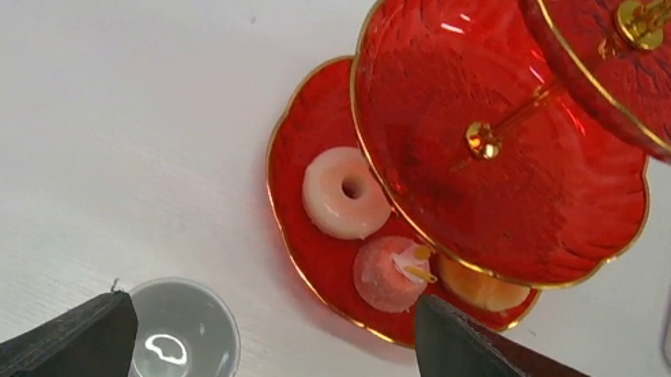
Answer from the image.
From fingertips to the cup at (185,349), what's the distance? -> about 166 mm
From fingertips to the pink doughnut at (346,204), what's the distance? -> about 235 mm
